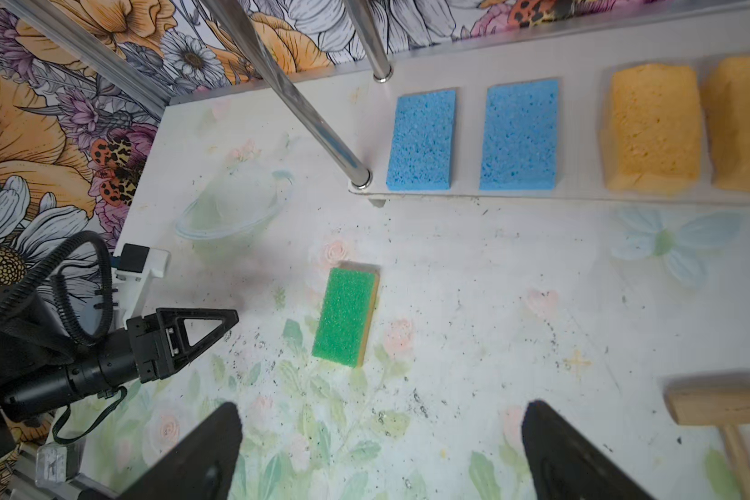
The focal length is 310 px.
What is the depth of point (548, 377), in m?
0.33
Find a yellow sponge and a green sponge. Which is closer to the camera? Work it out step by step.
Yellow sponge: pixel (652, 126), depth ≈ 27.2 cm
Green sponge: pixel (350, 297), depth ≈ 41.2 cm
Depths: 27.2 < 41.2
Answer: yellow sponge
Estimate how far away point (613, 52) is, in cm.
33.7
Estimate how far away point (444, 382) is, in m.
0.36
